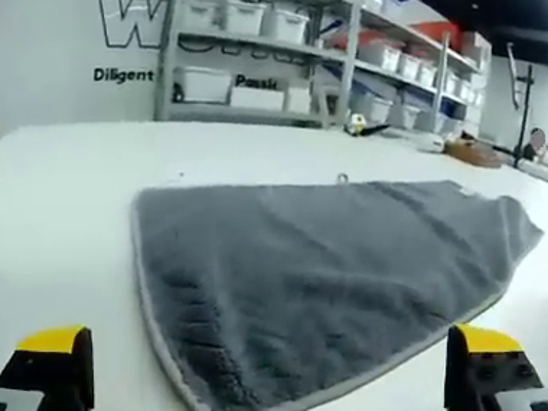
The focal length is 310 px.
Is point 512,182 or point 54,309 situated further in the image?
point 512,182

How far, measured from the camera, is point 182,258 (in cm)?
25.0

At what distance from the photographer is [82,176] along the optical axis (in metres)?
0.41

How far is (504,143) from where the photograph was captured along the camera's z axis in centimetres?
447.2

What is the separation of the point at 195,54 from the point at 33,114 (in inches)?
59.47

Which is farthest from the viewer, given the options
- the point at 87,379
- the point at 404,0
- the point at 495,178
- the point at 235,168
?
the point at 404,0

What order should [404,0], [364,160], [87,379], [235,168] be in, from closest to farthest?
[87,379]
[235,168]
[364,160]
[404,0]

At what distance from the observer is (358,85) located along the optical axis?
10.869 feet

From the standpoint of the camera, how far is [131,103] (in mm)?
2296

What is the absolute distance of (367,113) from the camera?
296.1 cm

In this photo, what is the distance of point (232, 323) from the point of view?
0.19 meters

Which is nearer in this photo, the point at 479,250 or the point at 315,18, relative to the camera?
the point at 479,250

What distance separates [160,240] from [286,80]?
2.77m

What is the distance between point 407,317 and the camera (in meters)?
0.21

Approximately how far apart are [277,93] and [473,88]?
318.1 cm

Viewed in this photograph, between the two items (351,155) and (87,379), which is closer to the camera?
(87,379)

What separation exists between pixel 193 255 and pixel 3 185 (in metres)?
0.36

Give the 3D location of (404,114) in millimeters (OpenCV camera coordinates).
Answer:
(1481, -1016, 3128)

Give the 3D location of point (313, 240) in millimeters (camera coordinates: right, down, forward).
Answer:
(42, 36, 318)

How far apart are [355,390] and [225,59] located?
110.56 inches

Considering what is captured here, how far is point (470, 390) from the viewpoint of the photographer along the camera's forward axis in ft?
0.20

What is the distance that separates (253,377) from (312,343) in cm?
4.9

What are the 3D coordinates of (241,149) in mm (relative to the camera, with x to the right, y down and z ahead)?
(-75, -129, 693)
